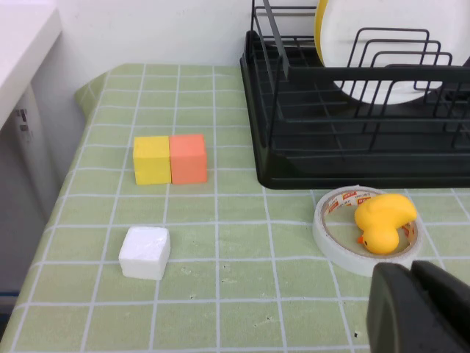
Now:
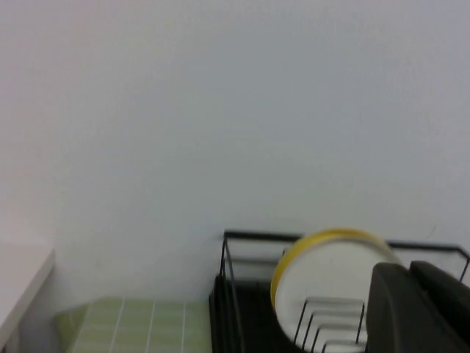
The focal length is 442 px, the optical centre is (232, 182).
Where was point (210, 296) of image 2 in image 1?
[241, 58]
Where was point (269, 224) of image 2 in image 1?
out of view
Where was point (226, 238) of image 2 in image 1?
out of view
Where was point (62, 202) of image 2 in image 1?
out of view
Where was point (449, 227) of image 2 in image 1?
out of view
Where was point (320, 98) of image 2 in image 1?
out of view
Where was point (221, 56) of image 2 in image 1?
out of view
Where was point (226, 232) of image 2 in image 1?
out of view
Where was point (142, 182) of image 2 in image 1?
out of view
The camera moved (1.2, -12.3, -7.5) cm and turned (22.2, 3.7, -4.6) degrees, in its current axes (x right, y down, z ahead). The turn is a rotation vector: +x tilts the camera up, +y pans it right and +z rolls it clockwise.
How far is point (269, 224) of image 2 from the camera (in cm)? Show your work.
In image 1: out of view, so can't triangulate
Depth ≈ 73.8 cm
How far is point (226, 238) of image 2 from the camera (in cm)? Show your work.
In image 1: out of view, so can't triangulate
Depth ≈ 73.6 cm
